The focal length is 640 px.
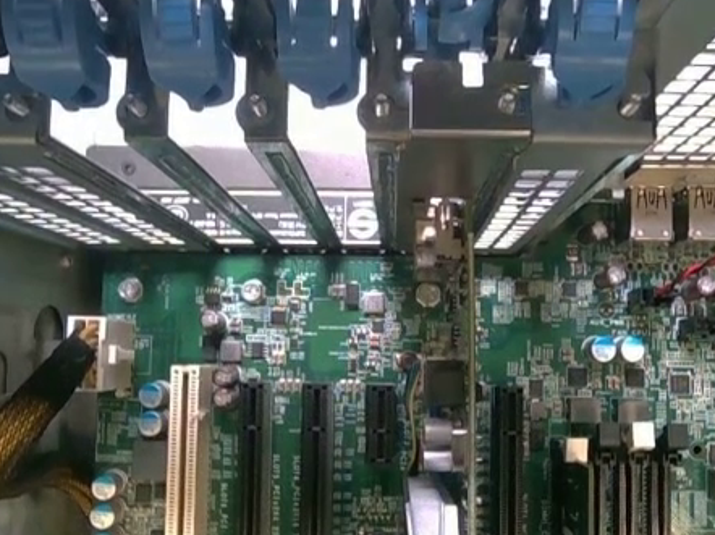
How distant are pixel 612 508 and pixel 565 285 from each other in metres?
0.07

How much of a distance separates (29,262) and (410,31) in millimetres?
141

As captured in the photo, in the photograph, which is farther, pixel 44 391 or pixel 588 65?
pixel 44 391

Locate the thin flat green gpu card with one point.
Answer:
[444,454]

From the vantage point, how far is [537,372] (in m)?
0.21

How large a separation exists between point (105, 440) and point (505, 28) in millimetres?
180

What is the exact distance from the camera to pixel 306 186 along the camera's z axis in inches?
5.57

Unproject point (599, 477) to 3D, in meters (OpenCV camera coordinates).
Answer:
(0.076, 0.066, 0.192)

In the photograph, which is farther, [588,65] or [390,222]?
[390,222]

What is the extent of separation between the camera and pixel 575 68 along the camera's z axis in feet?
0.31

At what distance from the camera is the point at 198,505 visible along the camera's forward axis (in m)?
0.20

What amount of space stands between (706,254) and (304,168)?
14.5 centimetres

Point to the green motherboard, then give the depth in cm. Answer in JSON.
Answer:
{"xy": [337, 327], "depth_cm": 21.3}

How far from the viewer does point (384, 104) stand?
107 mm

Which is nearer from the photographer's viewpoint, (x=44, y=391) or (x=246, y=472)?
(x=44, y=391)

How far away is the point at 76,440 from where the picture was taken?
7.95 inches

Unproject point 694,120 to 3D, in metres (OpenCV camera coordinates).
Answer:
(0.079, -0.034, 0.148)

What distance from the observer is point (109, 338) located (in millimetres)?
195

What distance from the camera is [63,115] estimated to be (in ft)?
0.37
